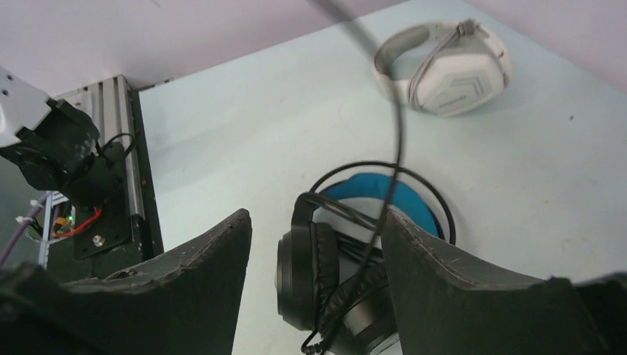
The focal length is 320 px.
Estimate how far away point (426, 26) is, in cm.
53.8
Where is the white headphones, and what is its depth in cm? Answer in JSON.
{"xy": [462, 75], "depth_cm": 41.6}
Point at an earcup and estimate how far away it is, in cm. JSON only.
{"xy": [327, 280], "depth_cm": 26.6}
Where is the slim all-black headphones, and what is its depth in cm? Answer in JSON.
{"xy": [312, 295], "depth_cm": 26.5}
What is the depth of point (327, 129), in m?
0.498
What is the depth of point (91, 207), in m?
0.431
